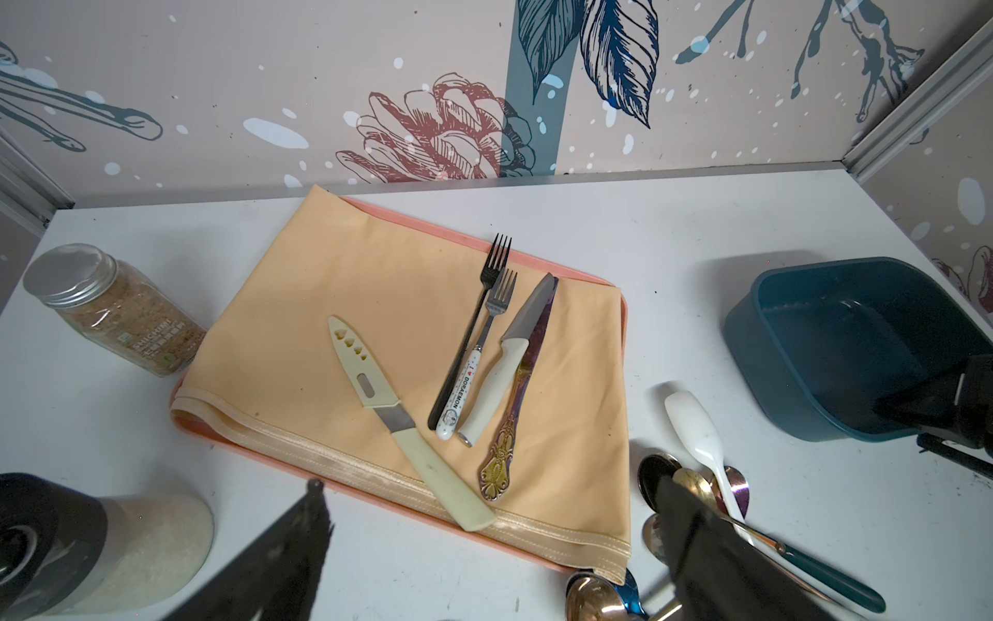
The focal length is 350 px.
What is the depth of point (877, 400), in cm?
37.1
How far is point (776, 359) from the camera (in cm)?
33.0
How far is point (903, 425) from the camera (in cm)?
34.4
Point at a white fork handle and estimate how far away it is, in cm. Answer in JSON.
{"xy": [460, 393], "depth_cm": 31.8}
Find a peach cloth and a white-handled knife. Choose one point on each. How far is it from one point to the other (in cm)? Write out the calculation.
Peach cloth: pixel (346, 264), depth ≈ 38.2 cm
White-handled knife: pixel (456, 497), depth ≈ 27.7 cm
Difference across the image ≈ 22.7 cm
Depth difference = 38.2 - 27.7 = 10.5 cm
Straight-line distance = sqrt(difference across the image^2 + depth difference^2) = sqrt(22.7^2 + 10.5^2) = 25.0 cm
